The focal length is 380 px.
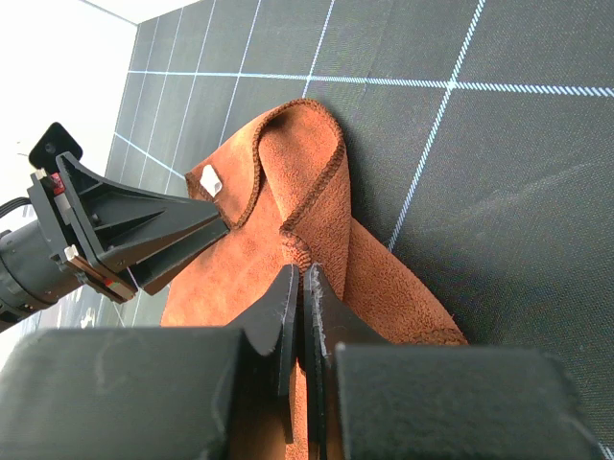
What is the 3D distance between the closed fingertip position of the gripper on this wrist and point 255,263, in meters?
0.126

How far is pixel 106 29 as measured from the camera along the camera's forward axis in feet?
2.200

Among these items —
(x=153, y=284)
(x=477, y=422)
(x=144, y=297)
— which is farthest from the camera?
(x=144, y=297)

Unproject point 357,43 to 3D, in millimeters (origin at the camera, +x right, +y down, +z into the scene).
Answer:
(28, -108, 217)

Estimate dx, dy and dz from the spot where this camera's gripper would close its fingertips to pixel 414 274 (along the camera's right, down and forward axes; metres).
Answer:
(0.051, 0.002, 0.021)

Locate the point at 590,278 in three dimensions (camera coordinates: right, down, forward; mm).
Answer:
(92, 16, 121)

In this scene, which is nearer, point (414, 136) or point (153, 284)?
point (414, 136)

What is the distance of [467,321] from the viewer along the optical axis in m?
0.150

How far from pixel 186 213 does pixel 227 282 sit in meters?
0.068

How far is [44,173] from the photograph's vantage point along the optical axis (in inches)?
10.09

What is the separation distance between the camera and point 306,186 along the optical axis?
208mm

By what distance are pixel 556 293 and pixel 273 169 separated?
155mm

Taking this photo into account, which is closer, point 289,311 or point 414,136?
point 289,311

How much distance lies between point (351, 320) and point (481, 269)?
81 millimetres

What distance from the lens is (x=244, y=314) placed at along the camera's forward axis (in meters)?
0.094

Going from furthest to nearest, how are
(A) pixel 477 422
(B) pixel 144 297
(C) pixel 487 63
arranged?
1. (B) pixel 144 297
2. (C) pixel 487 63
3. (A) pixel 477 422

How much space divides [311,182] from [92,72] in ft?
2.196

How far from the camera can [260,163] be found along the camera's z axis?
263 mm

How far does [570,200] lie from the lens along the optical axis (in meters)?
0.128

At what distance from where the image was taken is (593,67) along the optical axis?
5.02 inches

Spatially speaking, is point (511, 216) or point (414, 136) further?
point (414, 136)

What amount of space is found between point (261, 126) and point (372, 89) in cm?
7.7

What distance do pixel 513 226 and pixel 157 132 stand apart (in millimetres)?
448

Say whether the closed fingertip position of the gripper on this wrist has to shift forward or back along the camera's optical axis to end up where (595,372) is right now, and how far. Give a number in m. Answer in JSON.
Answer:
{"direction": "back", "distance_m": 0.033}

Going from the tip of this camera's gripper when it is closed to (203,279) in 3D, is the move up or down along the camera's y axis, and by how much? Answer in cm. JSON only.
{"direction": "down", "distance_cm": 2.5}

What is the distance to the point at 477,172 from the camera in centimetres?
15.4

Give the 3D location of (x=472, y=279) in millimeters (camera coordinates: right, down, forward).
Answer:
(66, 20, 150)
